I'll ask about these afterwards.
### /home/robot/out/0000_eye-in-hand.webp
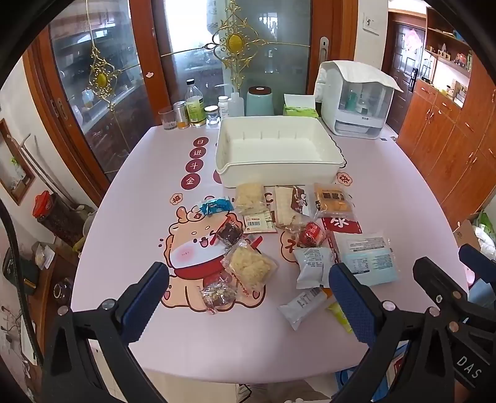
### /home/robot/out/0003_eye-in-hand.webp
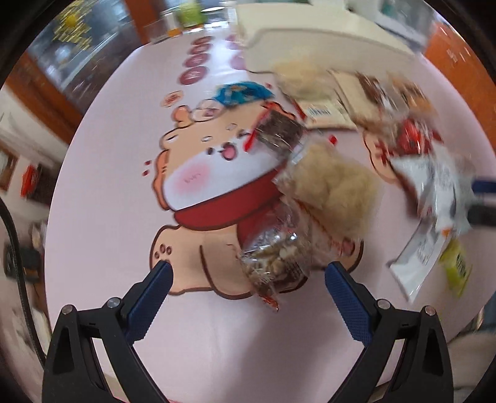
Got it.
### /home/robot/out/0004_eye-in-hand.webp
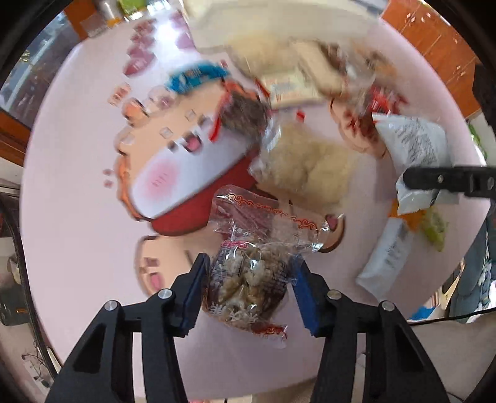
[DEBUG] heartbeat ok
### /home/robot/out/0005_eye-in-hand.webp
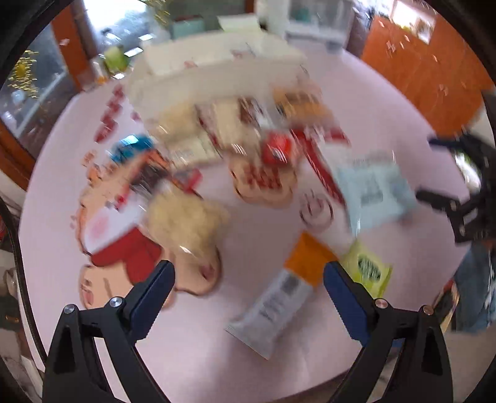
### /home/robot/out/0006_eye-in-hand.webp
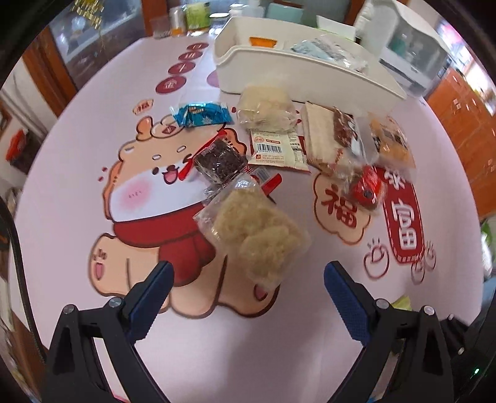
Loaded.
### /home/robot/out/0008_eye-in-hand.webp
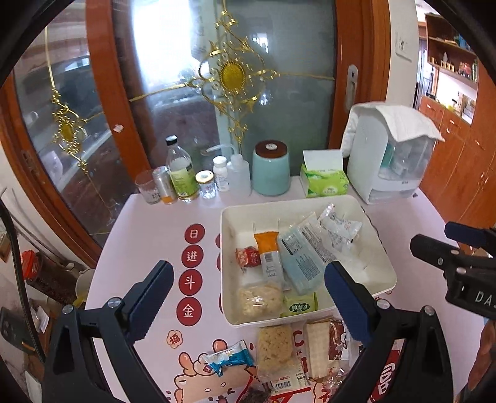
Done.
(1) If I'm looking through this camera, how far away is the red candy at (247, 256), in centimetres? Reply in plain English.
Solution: 37.9 cm or so.
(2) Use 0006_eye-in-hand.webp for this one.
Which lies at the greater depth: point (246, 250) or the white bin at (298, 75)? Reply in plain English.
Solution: The white bin at (298, 75), it's more distant.
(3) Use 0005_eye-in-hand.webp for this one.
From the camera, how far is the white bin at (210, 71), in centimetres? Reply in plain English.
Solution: 22.8 cm or so.
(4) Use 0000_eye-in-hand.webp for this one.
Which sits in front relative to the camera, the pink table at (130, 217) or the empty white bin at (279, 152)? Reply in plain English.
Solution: That's the pink table.
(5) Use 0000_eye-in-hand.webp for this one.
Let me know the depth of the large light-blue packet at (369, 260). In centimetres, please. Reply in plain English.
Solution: It's roughly 31.4 cm from the lens.
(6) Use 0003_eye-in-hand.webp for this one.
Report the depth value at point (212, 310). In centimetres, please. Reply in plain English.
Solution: It's roughly 14.9 cm from the lens.
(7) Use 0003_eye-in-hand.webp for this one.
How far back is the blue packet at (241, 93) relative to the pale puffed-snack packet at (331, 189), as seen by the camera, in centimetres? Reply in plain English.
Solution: About 6.3 cm further away.
